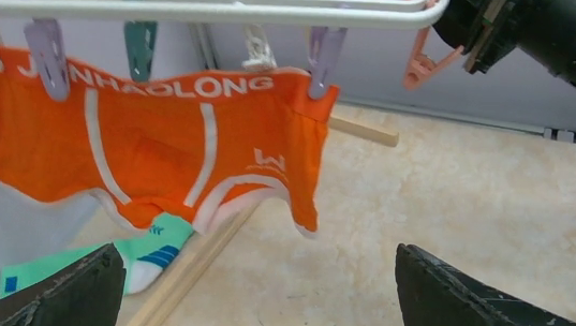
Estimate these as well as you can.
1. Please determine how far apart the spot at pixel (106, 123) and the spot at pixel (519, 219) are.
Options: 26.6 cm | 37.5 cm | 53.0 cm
53.0 cm
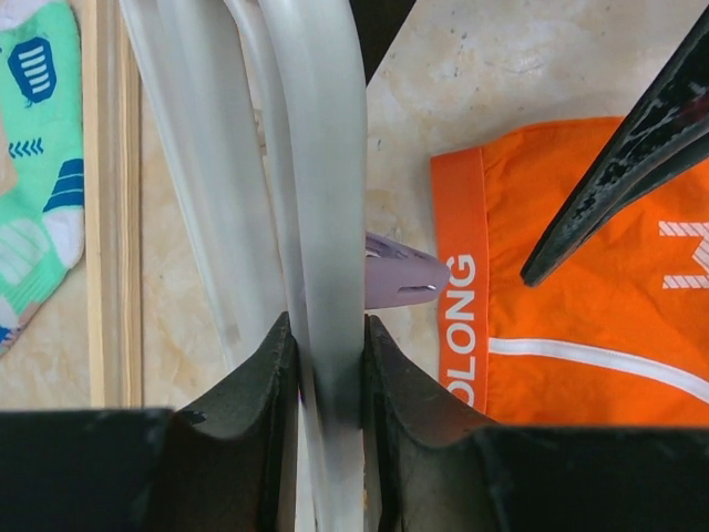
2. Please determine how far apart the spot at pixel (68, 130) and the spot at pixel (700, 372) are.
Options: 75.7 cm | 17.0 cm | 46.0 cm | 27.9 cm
46.0 cm
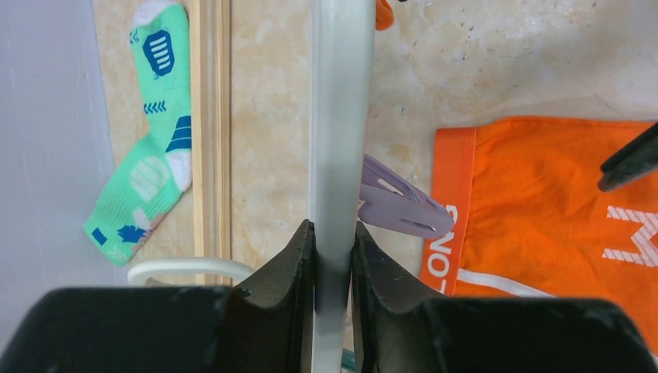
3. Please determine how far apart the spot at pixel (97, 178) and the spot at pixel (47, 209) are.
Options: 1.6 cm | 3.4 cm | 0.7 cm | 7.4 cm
7.4 cm
